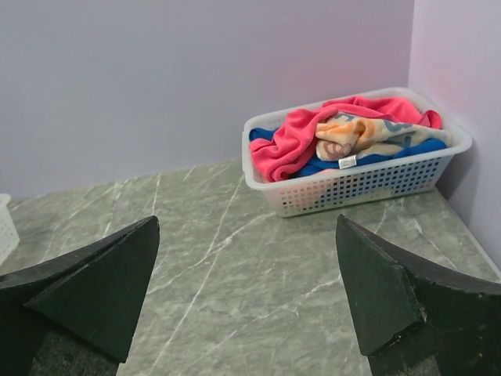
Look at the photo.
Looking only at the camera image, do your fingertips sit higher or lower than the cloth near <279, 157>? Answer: In the camera image, the fingertips appear lower than the cloth near <279, 157>.
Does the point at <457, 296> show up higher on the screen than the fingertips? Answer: No.
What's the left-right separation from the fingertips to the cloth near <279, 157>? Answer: About 4.1 cm right, I think.
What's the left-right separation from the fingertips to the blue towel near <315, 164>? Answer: About 10.2 cm right, I think.
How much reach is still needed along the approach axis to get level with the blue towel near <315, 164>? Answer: Approximately 27.7 cm.
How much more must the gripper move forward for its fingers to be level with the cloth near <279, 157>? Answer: Approx. 28.8 cm.
